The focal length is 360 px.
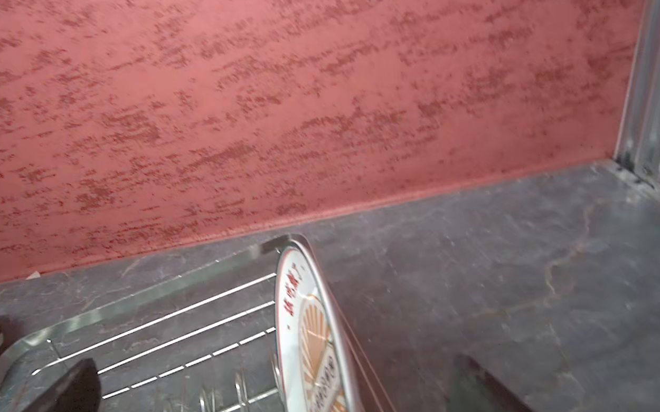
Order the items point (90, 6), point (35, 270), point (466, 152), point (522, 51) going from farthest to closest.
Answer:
1. point (35, 270)
2. point (466, 152)
3. point (522, 51)
4. point (90, 6)

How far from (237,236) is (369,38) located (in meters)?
0.32

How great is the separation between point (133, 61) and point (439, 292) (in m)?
0.45

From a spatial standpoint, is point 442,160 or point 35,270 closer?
point 442,160

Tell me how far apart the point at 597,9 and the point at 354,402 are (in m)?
0.50

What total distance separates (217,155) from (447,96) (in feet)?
1.05

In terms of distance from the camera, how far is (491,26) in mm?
443

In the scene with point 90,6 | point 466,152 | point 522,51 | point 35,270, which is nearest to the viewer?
point 90,6

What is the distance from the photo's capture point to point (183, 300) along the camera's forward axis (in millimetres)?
464

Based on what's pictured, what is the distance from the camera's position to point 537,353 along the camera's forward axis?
1.141 feet

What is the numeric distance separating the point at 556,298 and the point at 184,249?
1.554ft

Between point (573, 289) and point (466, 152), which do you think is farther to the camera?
point (466, 152)

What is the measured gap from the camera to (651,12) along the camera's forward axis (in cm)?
44.6

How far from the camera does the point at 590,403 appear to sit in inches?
12.39

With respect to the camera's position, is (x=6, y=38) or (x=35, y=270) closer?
(x=6, y=38)

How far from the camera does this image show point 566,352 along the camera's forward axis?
34.5cm

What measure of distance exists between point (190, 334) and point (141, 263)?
19.5 centimetres

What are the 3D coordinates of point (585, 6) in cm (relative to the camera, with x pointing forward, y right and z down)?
(44.4, 28.2, -21.4)

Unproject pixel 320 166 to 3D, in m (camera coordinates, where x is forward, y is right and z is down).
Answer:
(0.524, -0.019, -0.056)

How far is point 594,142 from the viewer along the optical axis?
0.55 metres

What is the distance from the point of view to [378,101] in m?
0.48

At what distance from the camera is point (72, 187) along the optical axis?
1.664ft

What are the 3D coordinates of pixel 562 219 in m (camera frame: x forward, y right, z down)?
(0.457, 0.254, 0.011)
